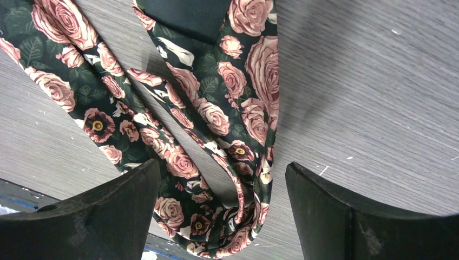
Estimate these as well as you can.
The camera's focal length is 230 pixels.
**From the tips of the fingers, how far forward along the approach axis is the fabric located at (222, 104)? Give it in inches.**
1.3 in

